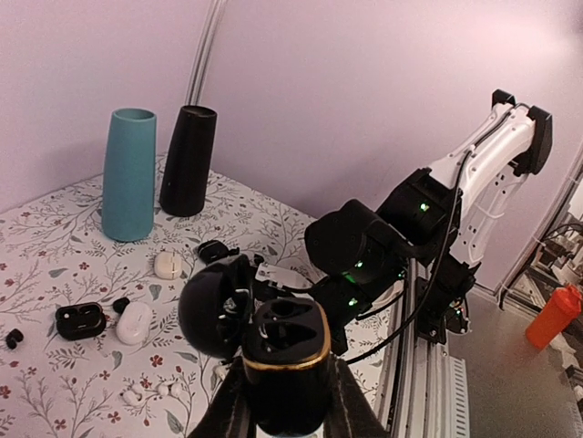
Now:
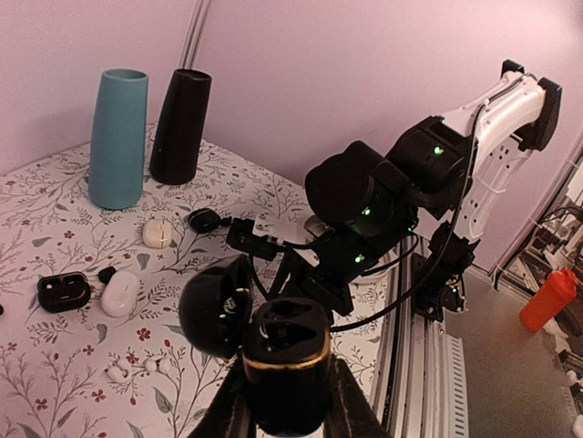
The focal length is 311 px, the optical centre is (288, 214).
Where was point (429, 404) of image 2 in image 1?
[430, 424]
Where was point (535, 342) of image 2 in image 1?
[541, 359]
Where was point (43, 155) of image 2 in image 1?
[57, 187]
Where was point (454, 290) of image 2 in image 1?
[457, 312]
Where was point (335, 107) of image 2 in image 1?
[338, 136]
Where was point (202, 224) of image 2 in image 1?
[211, 256]
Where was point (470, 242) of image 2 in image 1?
[470, 266]
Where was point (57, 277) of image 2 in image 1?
[74, 307]
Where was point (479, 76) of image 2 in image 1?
[477, 99]
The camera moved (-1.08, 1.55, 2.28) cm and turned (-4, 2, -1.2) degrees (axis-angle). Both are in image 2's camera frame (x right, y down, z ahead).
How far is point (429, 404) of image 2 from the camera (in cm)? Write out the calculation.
In image 1: (430, 424)
Lens distortion: too large to triangulate
Depth: about 34.4 cm
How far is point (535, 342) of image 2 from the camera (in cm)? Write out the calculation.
In image 1: (541, 359)
Lens distortion: too large to triangulate
Depth: about 53.6 cm
